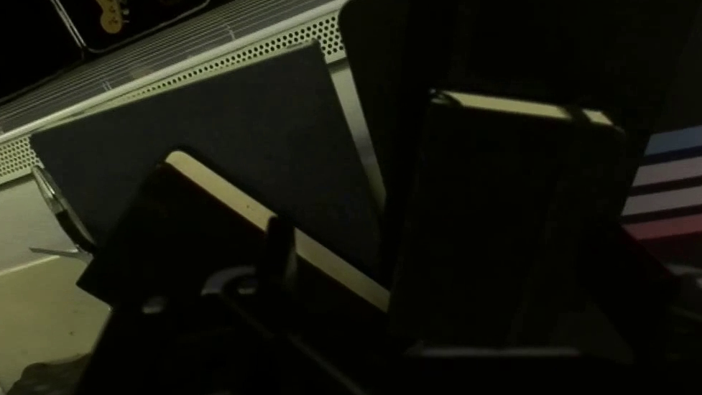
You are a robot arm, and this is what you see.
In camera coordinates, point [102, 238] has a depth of 25.9 cm.
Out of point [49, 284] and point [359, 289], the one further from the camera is point [49, 284].
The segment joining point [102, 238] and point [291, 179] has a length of 10.3 cm.
